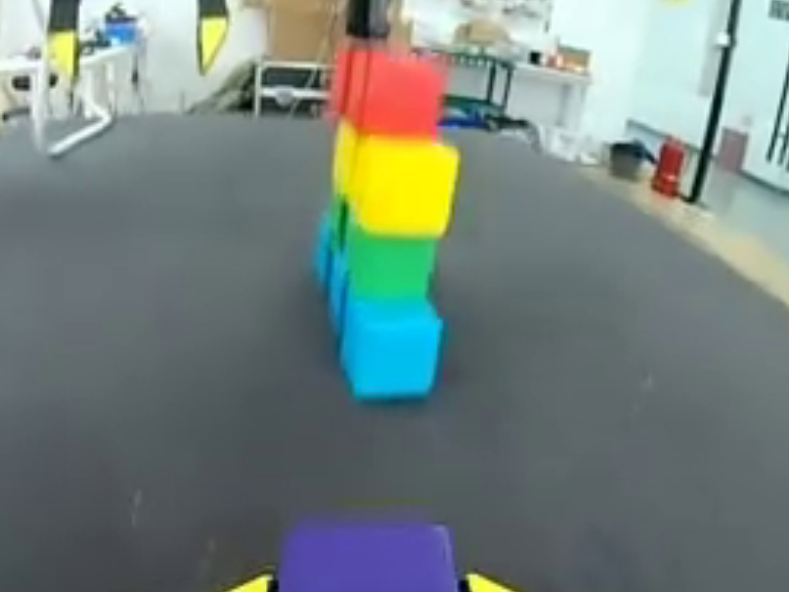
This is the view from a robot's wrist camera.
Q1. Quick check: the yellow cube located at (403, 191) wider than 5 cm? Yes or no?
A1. No.

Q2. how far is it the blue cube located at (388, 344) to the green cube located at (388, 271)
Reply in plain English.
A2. Straight-line distance, the blue cube located at (388, 344) to the green cube located at (388, 271): 2.8 cm.

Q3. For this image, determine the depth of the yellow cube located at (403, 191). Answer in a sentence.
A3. From where the picture was taken, the yellow cube located at (403, 191) is about 20.9 cm away.

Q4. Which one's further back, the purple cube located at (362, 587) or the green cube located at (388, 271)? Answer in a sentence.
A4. Of the purple cube located at (362, 587) and the green cube located at (388, 271), the one with the larger depth is the green cube.

